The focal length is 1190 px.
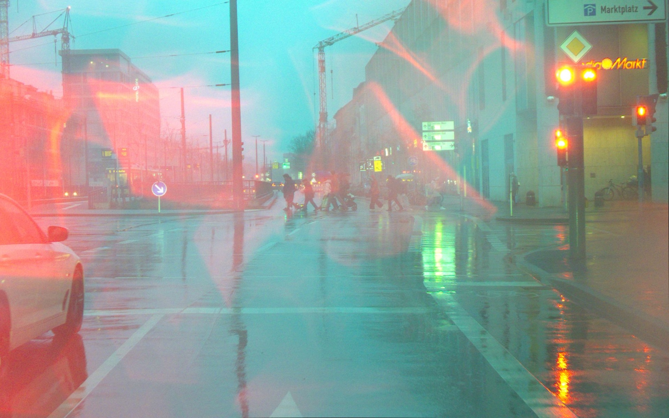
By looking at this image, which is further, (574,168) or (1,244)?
(574,168)

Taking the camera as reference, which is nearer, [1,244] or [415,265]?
[1,244]

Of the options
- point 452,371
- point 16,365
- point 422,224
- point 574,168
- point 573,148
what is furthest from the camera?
point 422,224

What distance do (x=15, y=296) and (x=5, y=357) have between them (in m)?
1.07

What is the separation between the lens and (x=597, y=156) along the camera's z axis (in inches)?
2384

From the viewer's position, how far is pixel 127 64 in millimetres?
48848

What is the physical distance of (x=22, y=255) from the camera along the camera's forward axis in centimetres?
952

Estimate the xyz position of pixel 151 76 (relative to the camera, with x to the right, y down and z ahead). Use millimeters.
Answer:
(-7453, -5229, 49052)

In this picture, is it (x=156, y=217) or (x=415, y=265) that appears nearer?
(x=156, y=217)

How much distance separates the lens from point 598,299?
47.0ft

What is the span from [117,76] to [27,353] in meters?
42.0

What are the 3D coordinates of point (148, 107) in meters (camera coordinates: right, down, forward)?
(-7.55, -3.97, 49.12)

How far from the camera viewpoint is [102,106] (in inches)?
1923

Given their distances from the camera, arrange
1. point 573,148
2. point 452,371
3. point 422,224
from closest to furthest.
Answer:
1. point 573,148
2. point 452,371
3. point 422,224

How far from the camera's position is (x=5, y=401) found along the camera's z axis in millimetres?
7906

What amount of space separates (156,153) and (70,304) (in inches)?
1520

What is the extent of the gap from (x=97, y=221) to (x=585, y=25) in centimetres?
3219

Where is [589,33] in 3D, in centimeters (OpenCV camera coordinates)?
(436, -288, 2027)

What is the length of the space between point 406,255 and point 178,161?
818 inches

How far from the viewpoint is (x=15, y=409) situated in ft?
26.0

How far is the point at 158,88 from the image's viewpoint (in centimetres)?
4904

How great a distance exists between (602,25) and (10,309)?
47.1 feet

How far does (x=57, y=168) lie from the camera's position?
48.5 meters
